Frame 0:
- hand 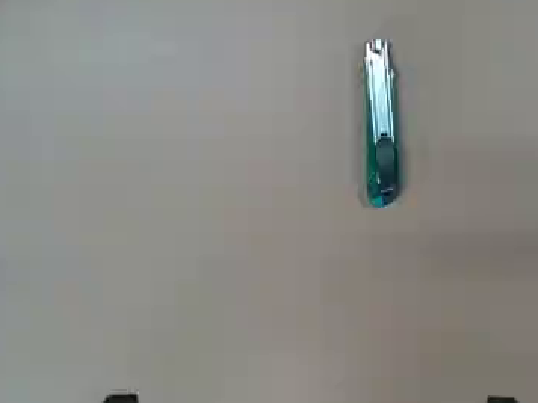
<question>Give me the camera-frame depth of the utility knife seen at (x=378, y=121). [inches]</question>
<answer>Approx. 23 in.</answer>
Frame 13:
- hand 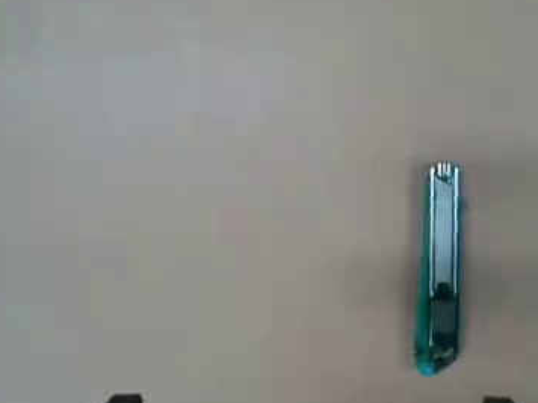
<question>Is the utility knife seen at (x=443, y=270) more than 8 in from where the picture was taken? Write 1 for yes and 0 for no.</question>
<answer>1</answer>
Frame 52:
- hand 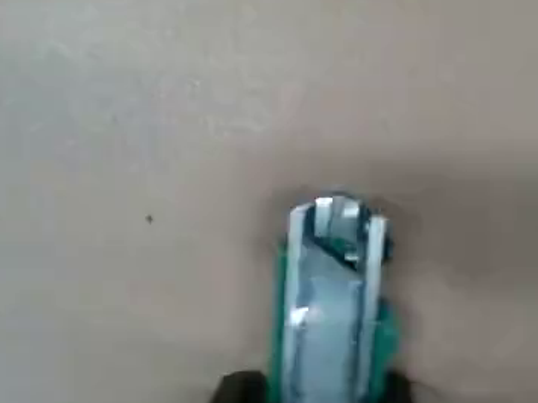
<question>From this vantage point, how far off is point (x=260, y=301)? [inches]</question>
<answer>Approx. 6 in.</answer>
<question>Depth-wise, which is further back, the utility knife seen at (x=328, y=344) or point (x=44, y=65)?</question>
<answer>Point (x=44, y=65).</answer>
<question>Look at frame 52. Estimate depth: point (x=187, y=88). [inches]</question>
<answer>Approx. 6 in.</answer>
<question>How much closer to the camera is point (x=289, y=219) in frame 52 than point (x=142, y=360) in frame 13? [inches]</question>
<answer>14 in.</answer>
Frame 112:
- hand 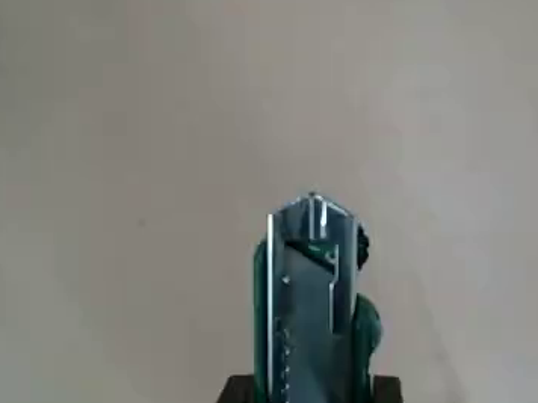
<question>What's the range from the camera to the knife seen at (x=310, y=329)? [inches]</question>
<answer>Approx. 6 in.</answer>
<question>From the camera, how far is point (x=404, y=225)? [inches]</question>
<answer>Approx. 22 in.</answer>
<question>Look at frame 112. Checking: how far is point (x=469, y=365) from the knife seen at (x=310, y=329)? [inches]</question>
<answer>Approx. 22 in.</answer>
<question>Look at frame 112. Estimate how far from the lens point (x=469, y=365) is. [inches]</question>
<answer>Approx. 25 in.</answer>
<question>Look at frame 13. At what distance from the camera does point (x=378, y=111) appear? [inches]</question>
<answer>Approx. 18 in.</answer>
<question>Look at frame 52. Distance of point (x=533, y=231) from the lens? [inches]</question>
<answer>Approx. 6 in.</answer>
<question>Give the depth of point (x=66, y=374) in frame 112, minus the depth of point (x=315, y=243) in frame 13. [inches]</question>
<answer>7 in.</answer>
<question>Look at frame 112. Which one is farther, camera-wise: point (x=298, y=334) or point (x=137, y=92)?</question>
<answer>Point (x=137, y=92).</answer>
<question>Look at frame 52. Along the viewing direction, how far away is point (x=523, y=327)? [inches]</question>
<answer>Approx. 6 in.</answer>
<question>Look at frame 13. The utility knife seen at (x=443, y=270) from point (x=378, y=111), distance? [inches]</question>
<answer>Approx. 5 in.</answer>
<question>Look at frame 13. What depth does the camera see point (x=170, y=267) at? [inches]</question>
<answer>Approx. 19 in.</answer>
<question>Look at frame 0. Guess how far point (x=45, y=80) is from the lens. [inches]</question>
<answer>Approx. 26 in.</answer>
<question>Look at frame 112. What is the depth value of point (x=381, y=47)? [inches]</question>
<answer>Approx. 19 in.</answer>
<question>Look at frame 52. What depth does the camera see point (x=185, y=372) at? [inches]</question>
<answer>Approx. 6 in.</answer>
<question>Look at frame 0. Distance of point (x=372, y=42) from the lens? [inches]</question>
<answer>Approx. 23 in.</answer>
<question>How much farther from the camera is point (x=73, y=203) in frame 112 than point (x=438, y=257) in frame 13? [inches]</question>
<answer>5 in.</answer>
